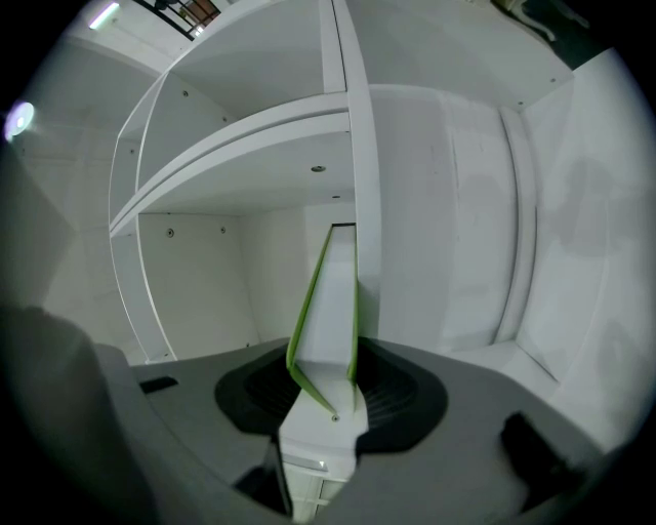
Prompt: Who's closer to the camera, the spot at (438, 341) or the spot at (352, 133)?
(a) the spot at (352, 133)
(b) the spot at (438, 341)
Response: (a)

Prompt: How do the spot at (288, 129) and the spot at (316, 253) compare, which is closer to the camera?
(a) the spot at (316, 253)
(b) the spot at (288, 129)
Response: (b)

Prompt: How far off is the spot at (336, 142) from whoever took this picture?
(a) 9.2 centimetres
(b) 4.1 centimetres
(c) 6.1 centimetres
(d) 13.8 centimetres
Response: (a)

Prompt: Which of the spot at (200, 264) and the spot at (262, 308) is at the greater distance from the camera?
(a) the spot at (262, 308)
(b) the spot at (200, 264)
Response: (a)

